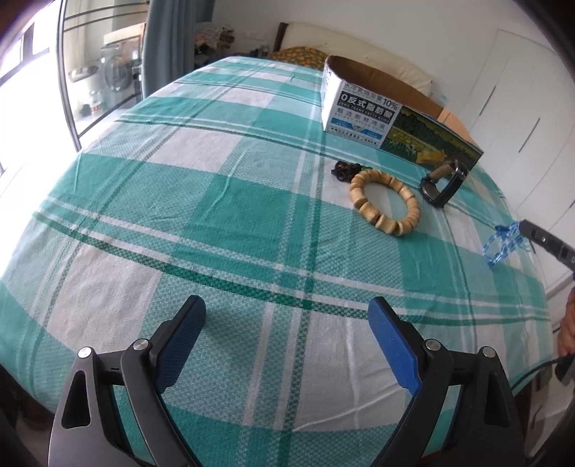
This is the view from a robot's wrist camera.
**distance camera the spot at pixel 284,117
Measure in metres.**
Depth: 0.28 m.

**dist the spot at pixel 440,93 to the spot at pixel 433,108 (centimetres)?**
Around 256 cm, point to point.

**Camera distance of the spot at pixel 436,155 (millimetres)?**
268 mm or so.

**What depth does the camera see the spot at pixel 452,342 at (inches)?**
Close to 5 in.

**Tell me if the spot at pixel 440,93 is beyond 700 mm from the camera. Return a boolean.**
true

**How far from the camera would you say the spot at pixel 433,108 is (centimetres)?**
Its depth is about 35 cm.

